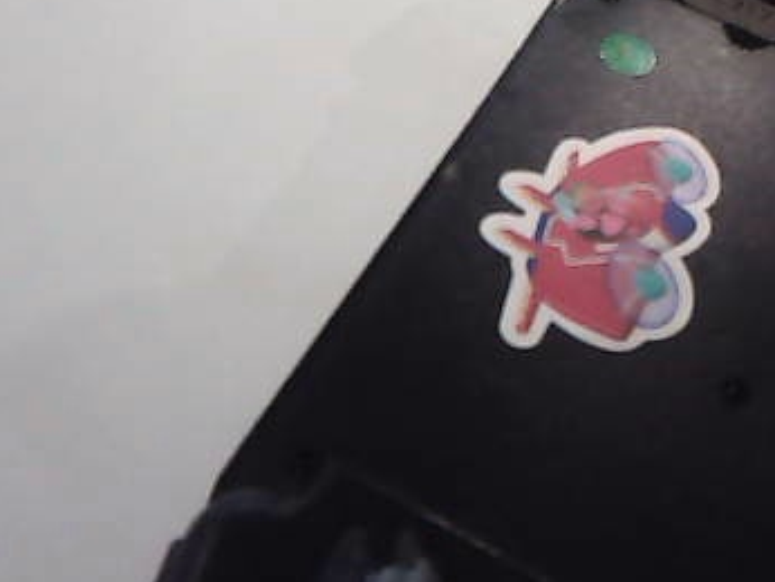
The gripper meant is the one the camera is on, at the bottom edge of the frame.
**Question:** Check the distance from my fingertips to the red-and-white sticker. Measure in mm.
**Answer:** Approximately 74 mm.

